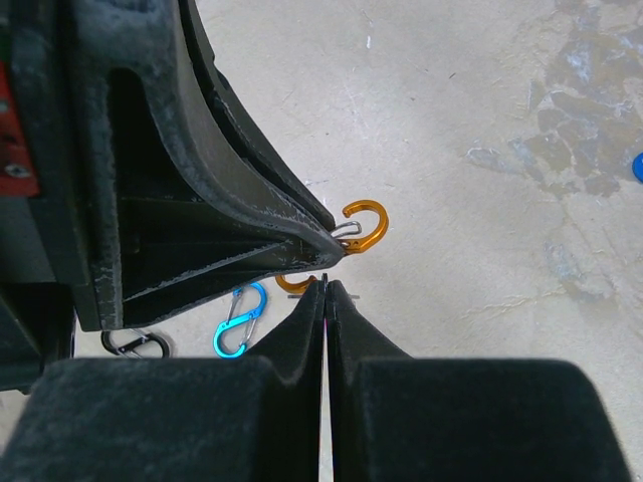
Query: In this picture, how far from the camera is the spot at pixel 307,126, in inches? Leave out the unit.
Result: 10.7
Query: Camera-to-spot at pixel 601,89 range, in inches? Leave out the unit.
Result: 9.8
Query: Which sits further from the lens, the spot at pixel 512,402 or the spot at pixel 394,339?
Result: spot at pixel 394,339
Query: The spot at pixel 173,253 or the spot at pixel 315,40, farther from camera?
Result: spot at pixel 315,40
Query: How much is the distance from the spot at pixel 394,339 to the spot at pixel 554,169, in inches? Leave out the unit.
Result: 5.8
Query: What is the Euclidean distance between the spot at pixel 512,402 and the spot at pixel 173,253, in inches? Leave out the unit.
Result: 3.7
